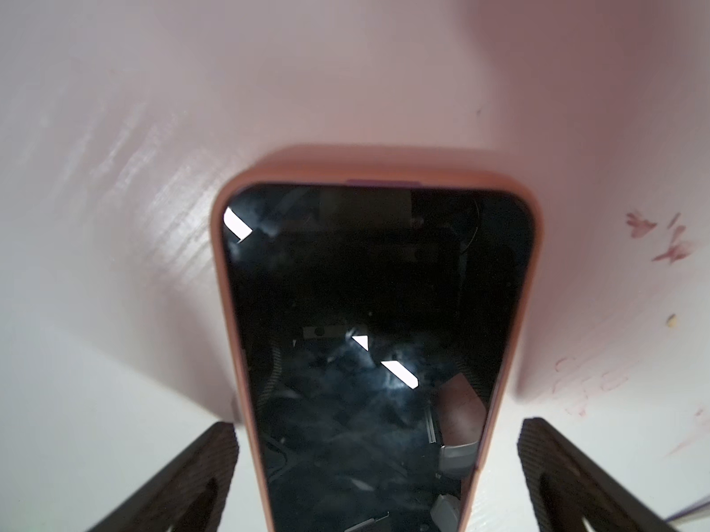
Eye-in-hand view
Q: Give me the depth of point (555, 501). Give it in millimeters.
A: 77 millimeters or so.
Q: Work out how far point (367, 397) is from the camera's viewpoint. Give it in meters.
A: About 0.093 meters.
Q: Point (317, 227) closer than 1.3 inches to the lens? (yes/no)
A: No
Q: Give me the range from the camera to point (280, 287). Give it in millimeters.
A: 79 millimeters, roughly.
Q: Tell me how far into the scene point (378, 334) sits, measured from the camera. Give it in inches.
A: That's 3.3 inches.
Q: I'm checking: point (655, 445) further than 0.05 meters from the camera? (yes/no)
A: Yes
